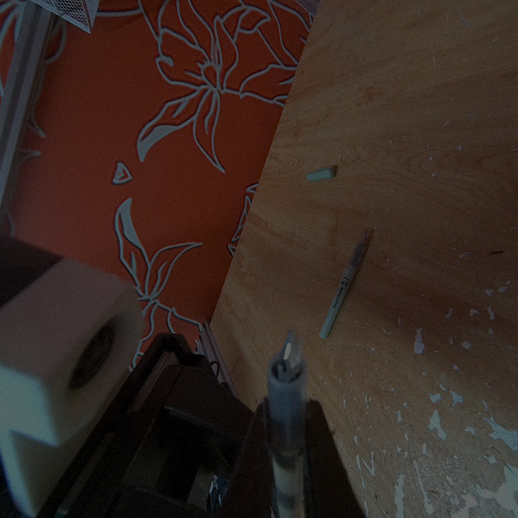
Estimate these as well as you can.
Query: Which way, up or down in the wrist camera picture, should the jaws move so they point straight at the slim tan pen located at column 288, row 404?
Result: up
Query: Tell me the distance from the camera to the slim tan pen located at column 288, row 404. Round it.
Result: 7 centimetres
